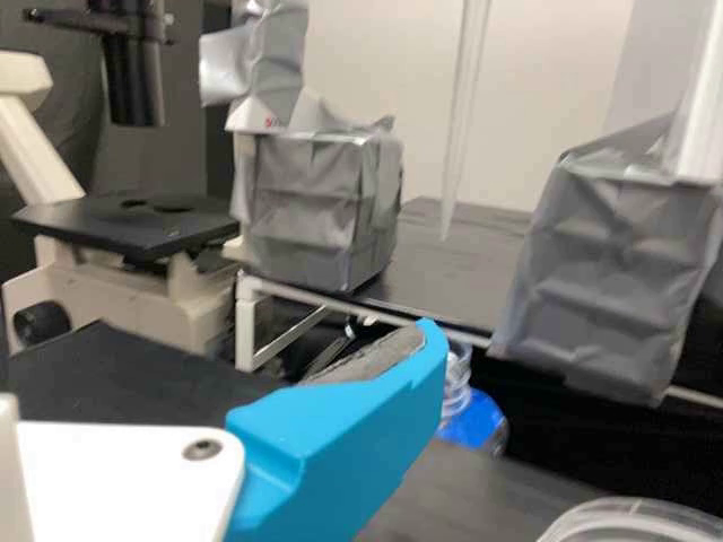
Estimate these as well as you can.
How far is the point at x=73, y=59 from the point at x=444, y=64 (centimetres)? About 62.7 cm
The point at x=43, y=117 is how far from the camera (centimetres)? About 83.7 cm
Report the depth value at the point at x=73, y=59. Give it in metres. About 0.851 m
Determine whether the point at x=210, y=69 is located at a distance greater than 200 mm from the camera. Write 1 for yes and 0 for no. 1
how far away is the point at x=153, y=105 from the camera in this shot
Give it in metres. About 0.426 m
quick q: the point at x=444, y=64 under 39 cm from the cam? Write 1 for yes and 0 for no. 0
